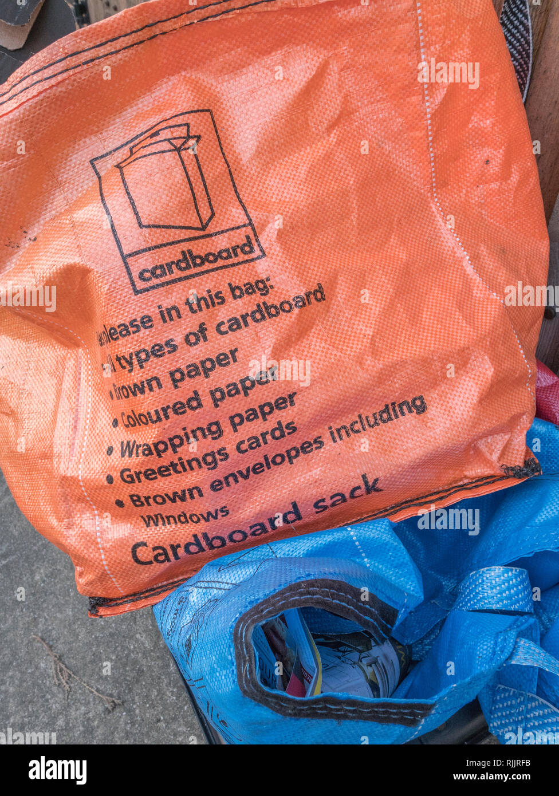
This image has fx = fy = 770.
Check the length of the black stitched seam at (369, 516). 40.9cm.
longest dimension the small twig on ground 13.5cm.
I'd like the distance from the camera to the blue bag handle loop at (496, 591). 67.1cm.
Let me know the depth of the black stitched seam at (369, 516). 71.5cm.
Using depth, how far is the black stitched seam at (369, 516) from the blue bag handle loop at (496, 591)? 12.8cm.
